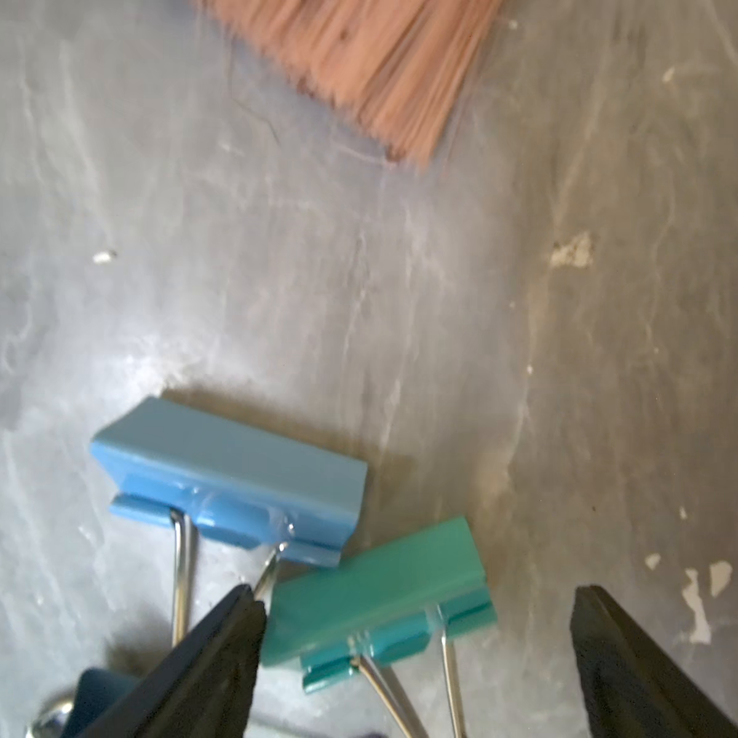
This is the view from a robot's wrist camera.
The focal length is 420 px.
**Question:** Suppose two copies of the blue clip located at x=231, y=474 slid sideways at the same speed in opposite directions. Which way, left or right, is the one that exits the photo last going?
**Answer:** Right.

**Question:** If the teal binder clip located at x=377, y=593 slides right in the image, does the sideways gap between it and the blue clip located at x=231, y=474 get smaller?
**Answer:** No.

